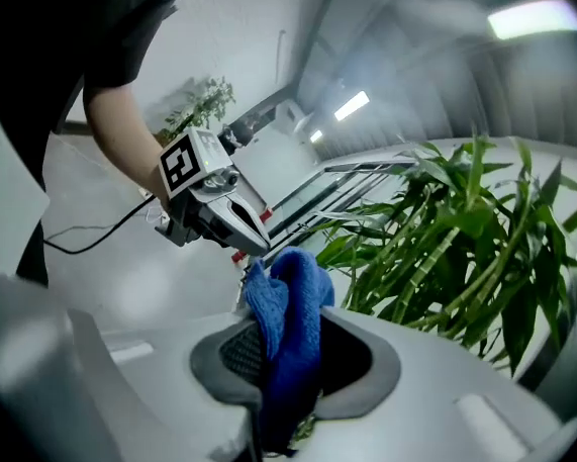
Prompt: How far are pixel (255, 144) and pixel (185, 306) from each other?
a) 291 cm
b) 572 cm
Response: b)

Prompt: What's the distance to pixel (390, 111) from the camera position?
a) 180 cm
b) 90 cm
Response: a)

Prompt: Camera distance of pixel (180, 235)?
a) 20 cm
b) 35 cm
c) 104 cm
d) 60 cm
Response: a)

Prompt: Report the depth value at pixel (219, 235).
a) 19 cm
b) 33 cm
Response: a)

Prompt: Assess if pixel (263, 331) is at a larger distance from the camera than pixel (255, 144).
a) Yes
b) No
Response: b)

